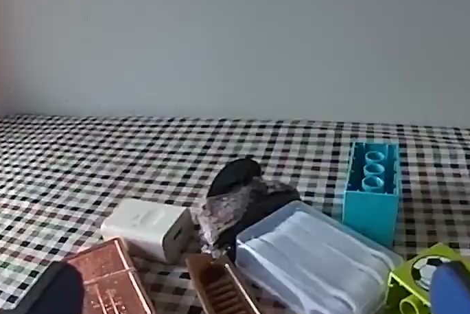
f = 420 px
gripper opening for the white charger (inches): 1.4
